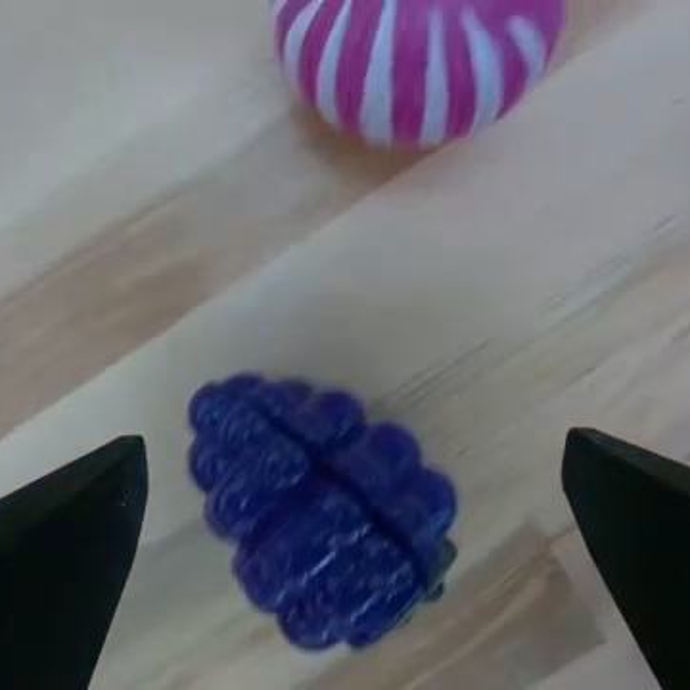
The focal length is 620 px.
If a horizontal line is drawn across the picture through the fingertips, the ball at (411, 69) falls above it.
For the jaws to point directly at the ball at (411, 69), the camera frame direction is up.
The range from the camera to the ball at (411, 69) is 4 inches.
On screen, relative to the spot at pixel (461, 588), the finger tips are higher.
